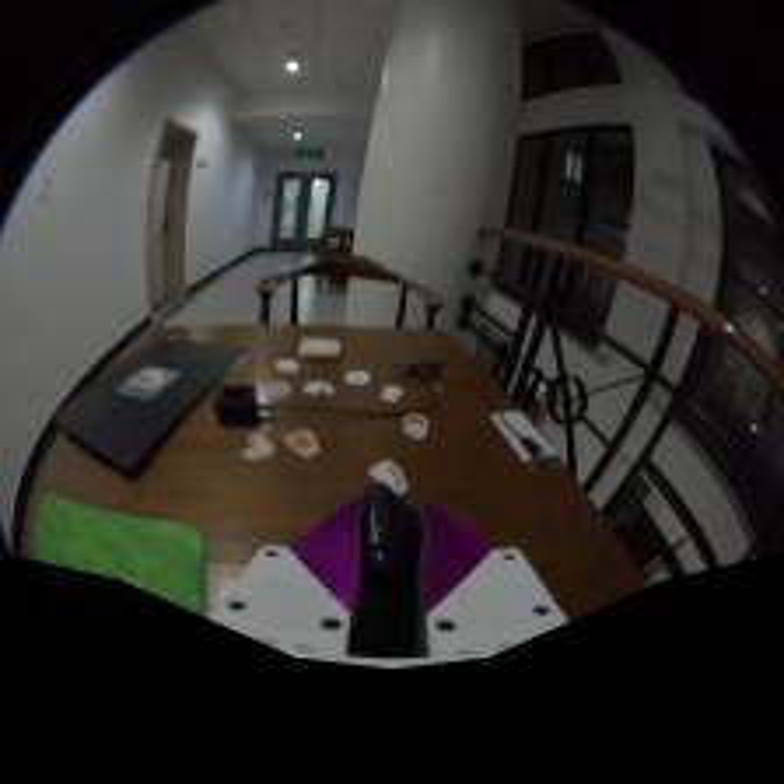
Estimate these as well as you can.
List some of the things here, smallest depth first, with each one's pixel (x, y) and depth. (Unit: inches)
- paper sticker: [257, 449], 11.8 in
- paper sticker: [390, 474], 12.0 in
- black power adapter: [236, 404], 12.4 in
- paper sticker: [302, 442], 12.7 in
- paper sticker: [414, 425], 15.1 in
- paper sticker: [285, 365], 18.3 in
- white notepad: [313, 348], 19.5 in
- wooden chair: [362, 267], 46.8 in

